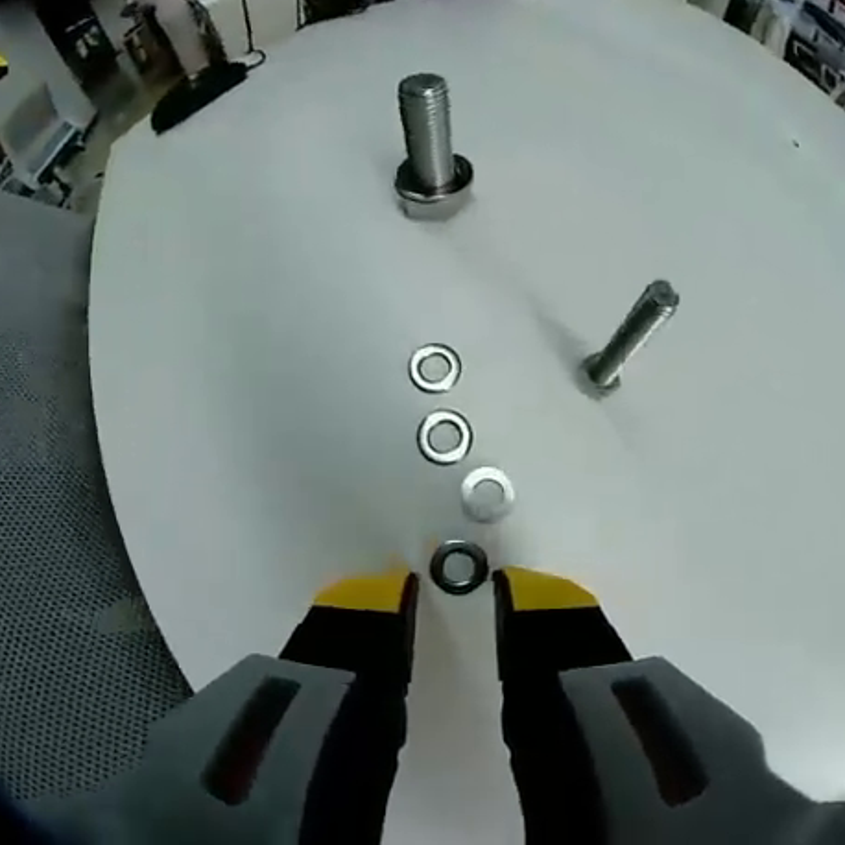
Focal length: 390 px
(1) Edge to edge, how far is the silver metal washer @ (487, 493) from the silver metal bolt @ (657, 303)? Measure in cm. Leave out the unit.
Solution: 5
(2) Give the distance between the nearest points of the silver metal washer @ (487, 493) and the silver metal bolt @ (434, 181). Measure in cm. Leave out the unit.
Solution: 11
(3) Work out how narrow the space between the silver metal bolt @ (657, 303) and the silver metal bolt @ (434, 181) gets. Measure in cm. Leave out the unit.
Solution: 9
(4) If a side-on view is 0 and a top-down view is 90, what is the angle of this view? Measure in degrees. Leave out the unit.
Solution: 75
